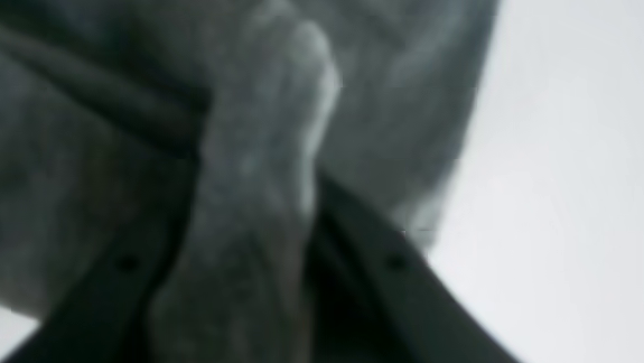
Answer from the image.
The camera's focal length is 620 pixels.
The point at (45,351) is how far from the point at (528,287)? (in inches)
Approximately 9.6 in
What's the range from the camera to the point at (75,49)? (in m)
Approximately 0.118 m
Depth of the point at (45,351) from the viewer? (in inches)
Approximately 2.6 in
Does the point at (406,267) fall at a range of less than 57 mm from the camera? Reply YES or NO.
NO
